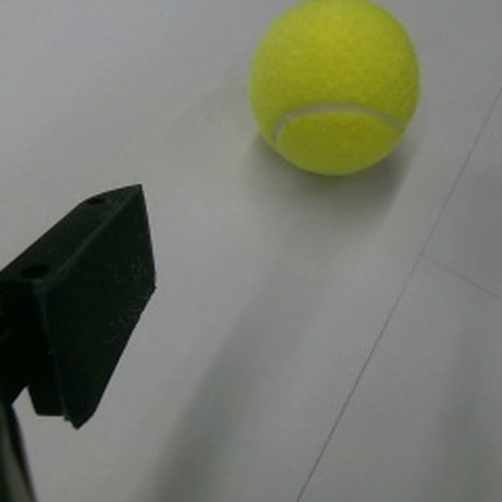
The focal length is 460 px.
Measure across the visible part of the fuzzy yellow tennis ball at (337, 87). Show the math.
Physical size ≈ 6.1 cm
Edges: (249, 87), (417, 87)
Size in pixels = 417 - 249 = 168 px
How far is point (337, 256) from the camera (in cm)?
18.4
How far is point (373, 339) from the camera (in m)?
0.170
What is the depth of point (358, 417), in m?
0.156
